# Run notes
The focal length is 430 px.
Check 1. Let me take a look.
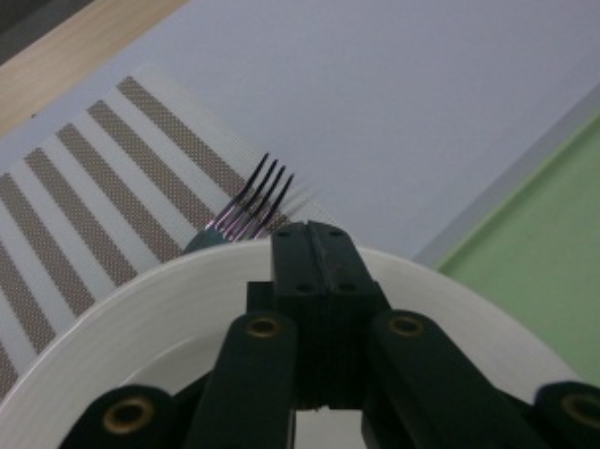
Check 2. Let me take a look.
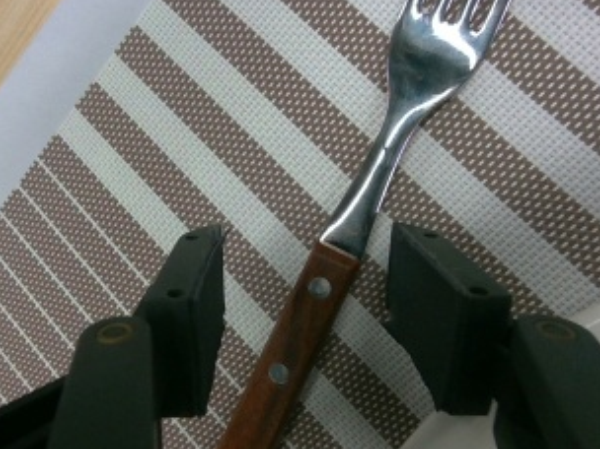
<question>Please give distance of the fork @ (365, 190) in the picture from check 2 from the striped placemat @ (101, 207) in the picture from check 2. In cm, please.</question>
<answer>The distance separating the fork @ (365, 190) in the picture from check 2 and the striped placemat @ (101, 207) in the picture from check 2 is roughly 8.6 centimeters.</answer>
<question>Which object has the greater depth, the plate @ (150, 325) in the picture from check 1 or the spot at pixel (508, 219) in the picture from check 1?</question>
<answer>Of the plate @ (150, 325) in the picture from check 1 and the spot at pixel (508, 219) in the picture from check 1, the one with the larger depth is the spot at pixel (508, 219) in the picture from check 1.</answer>
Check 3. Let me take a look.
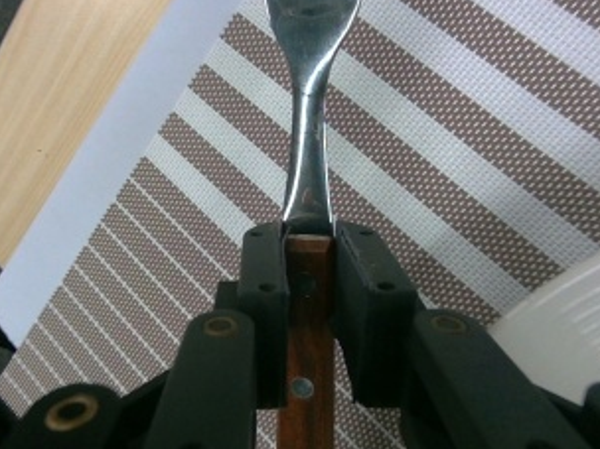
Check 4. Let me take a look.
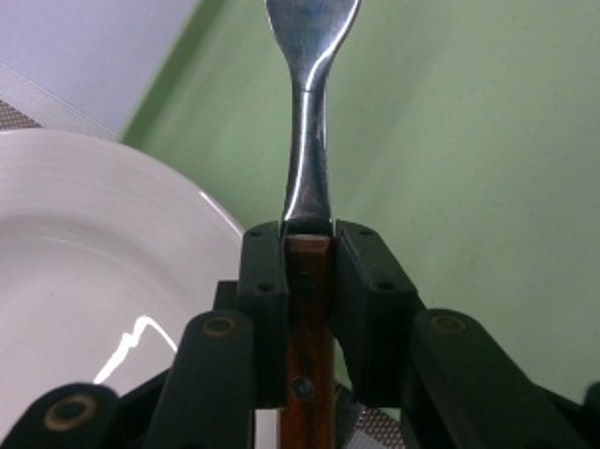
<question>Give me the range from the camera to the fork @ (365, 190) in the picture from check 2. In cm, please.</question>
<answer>The camera's distance to the fork @ (365, 190) in the picture from check 2 comes out to 11.8 centimeters.</answer>
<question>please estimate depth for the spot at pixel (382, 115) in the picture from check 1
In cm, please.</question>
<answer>The distance from the camera to the spot at pixel (382, 115) in the picture from check 1 is 24.0 centimeters.</answer>
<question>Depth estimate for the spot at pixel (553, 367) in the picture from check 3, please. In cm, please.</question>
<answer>Looking through the camera, the spot at pixel (553, 367) in the picture from check 3 is about 11.8 centimeters away.</answer>
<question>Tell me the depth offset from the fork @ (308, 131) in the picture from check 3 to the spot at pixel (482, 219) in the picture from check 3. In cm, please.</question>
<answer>Behind the fork @ (308, 131) in the picture from check 3, at a greater camera distance, sits the spot at pixel (482, 219) in the picture from check 3, by 4.1 centimeters.</answer>
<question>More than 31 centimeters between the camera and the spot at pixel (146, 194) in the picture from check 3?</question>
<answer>No</answer>
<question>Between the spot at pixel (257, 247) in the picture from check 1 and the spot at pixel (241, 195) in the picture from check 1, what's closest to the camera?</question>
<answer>Between the spot at pixel (257, 247) in the picture from check 1 and the spot at pixel (241, 195) in the picture from check 1, the one closer to the camera is the spot at pixel (257, 247) in the picture from check 1.</answer>
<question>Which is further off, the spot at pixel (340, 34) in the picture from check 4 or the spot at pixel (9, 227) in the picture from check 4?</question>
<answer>Looking at the spot at pixel (340, 34) in the picture from check 4 and the spot at pixel (9, 227) in the picture from check 4, the one further back is the spot at pixel (9, 227) in the picture from check 4.</answer>
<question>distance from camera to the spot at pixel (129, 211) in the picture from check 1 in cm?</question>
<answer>The distance between the lens and the spot at pixel (129, 211) in the picture from check 1 is 21.2 centimeters.</answer>
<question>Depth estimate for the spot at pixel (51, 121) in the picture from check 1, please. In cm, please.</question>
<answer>Measured from the camera, the spot at pixel (51, 121) in the picture from check 1 is 24.9 centimeters away.</answer>
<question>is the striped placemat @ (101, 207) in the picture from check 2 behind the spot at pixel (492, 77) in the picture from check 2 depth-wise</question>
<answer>Yes</answer>
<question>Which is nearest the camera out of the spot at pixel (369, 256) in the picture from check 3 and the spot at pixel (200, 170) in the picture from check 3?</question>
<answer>Of the spot at pixel (200, 170) in the picture from check 3 and the spot at pixel (369, 256) in the picture from check 3, the one nearer the lens is the spot at pixel (369, 256) in the picture from check 3.</answer>
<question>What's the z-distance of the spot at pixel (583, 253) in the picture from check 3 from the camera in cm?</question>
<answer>The spot at pixel (583, 253) in the picture from check 3 appears at a camera distance of 13.1 centimeters.</answer>
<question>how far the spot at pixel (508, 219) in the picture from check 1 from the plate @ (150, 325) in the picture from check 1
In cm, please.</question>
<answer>Between the spot at pixel (508, 219) in the picture from check 1 and the plate @ (150, 325) in the picture from check 1, the distance is 16.0 centimeters.</answer>
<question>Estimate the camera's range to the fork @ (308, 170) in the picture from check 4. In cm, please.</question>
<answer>The camera depth at the fork @ (308, 170) in the picture from check 4 is 9.7 centimeters.</answer>
